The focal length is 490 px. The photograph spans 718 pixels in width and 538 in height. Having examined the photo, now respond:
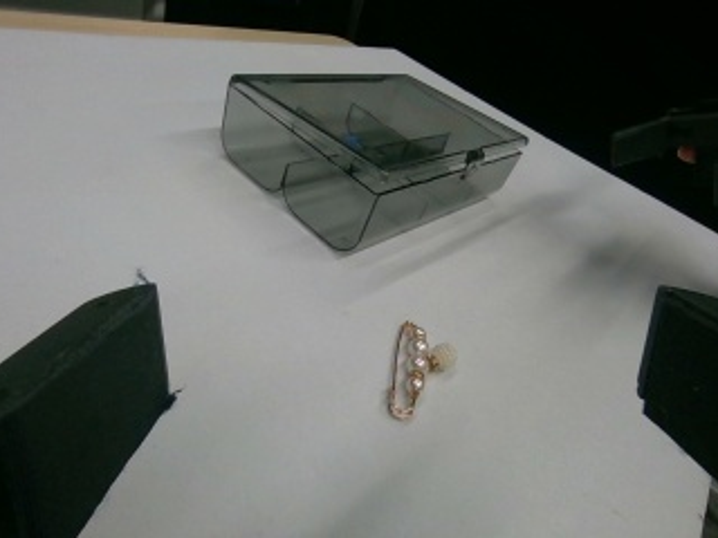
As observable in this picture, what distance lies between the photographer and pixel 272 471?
164 mm

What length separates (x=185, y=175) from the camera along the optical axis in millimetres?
278

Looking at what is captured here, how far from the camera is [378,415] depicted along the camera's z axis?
19.6cm

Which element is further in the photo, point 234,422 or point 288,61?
point 288,61

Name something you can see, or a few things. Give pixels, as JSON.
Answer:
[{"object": "smoky clear compartment box", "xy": [371, 151]}]

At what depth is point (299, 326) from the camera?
219 mm

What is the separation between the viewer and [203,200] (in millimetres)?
266

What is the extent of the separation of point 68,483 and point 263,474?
11.0 centimetres

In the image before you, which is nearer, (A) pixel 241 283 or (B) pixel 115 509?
(B) pixel 115 509

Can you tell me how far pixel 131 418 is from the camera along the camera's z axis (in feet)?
0.241

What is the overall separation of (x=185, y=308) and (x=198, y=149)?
13.8 centimetres

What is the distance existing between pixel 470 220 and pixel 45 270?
26.2 centimetres

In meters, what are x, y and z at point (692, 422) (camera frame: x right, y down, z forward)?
(0.054, 0.025, 0.078)

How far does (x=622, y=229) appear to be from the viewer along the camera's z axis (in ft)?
1.434

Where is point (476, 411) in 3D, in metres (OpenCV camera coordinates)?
(0.052, 0.063, 0.215)

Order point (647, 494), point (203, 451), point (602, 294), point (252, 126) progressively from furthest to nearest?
point (602, 294) → point (252, 126) → point (647, 494) → point (203, 451)

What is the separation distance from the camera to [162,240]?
23.2cm

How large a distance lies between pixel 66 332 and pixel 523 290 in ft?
0.911
